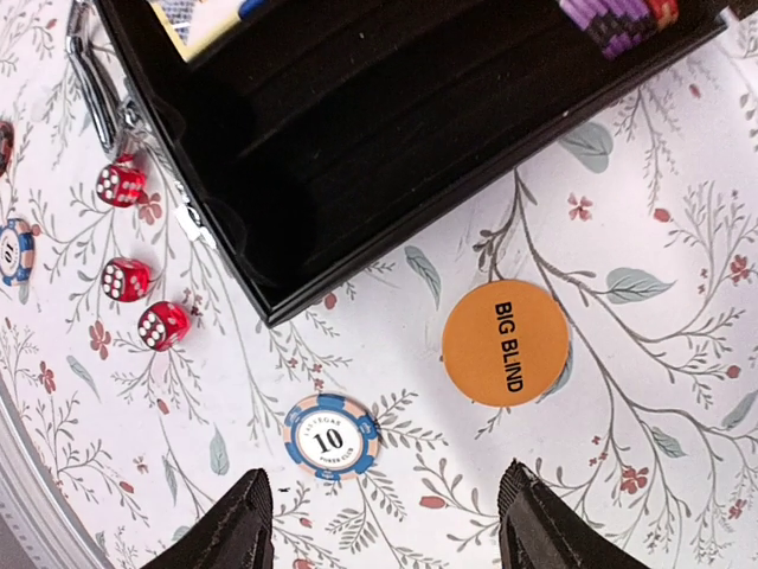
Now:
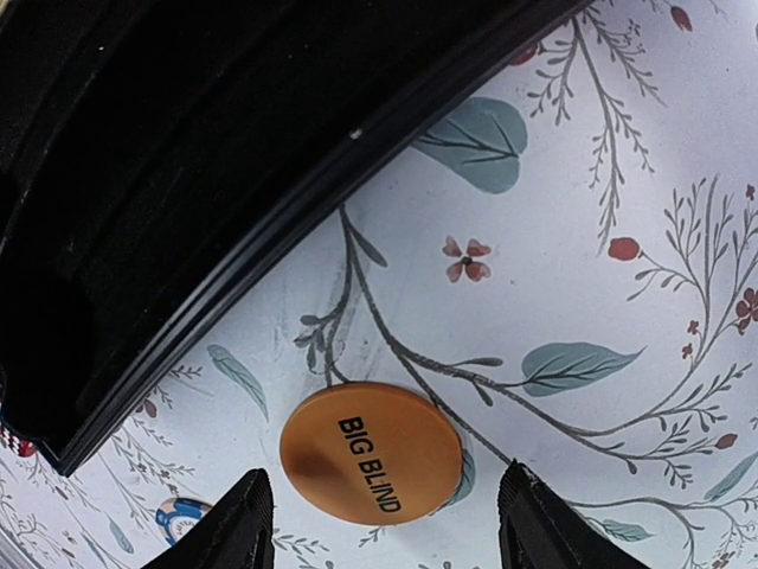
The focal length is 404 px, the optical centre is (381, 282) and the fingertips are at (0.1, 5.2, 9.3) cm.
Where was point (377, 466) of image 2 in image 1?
[514, 345]
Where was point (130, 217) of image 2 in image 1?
[375, 145]
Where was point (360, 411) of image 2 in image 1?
[510, 299]
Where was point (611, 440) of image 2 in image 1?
[658, 348]
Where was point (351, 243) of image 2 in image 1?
[518, 188]
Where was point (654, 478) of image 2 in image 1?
[686, 392]
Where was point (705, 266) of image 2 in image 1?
[708, 234]
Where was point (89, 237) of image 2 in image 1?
[335, 152]
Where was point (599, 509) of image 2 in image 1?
[650, 413]
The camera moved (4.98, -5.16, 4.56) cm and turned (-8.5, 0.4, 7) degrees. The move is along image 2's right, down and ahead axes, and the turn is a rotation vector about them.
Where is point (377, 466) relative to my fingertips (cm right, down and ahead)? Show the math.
In image 1: (514, 345)
Lens distortion: small
Without the rotation = (514, 345) rotated by (8.5, -0.4, -7) degrees = (513, 268)
Disparity in y = 268 - 466 = -198 px
Pixels from centre = 268 - 282 = -14 px
Depth = (focal length × move down - pixels from centre × move ahead) / disparity = (404 × (-5.16) - (-14) × 4.56) / (-198) = (-2084.64 - (-63.84)) / (-198) = -2020.8 / (-198) = 10.2 cm
Right of the camera ≈ -0.1 cm
Down from the camera ≈ 5.0 cm
Offset = (right, down, depth) - fingertips = (-0.1, 5.0, 10.2) - (0.1, 5.2, 9.3) = (-0.2, -0.2, 0.9) cm
Would the fingertips close on that exact spot? maybe
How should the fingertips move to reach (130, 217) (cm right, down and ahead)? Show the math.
In image 1: (375, 145)
Lens distortion: too large to triangulate
Estimated depth ≈ 8.2 cm
Right of the camera ≈ -5.9 cm
Down from the camera ≈ -1.5 cm
Offset = (right, down, depth) - fingertips = (-5.9, -1.5, 8.2) - (0.1, 5.2, 9.3) = (-6.0, -6.7, -1.1) cm
Would the fingertips close on that exact spot? no
